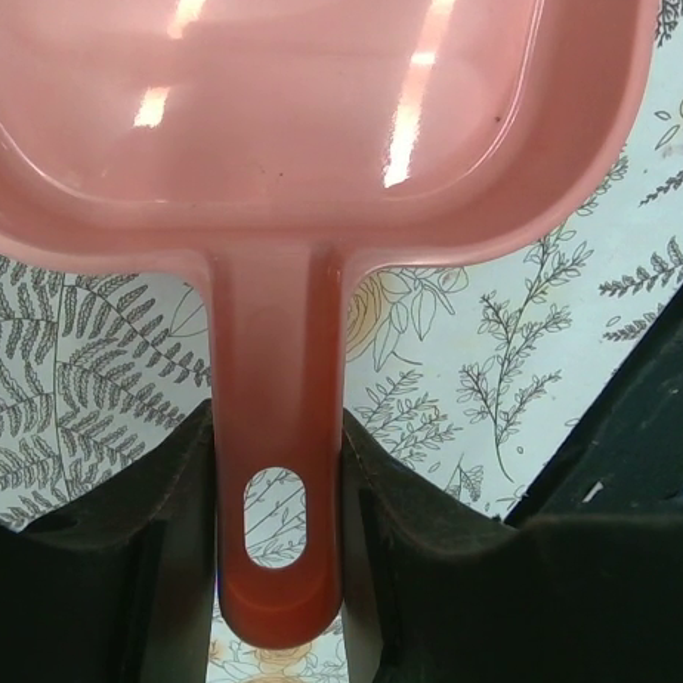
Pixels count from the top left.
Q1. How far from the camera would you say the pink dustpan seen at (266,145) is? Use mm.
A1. That's 127 mm.

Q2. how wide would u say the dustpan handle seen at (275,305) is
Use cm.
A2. 2.5 cm wide.

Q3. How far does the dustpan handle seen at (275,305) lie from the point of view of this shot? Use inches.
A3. Roughly 4.2 in.

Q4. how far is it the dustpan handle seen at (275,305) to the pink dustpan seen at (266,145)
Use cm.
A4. Roughly 4.2 cm.

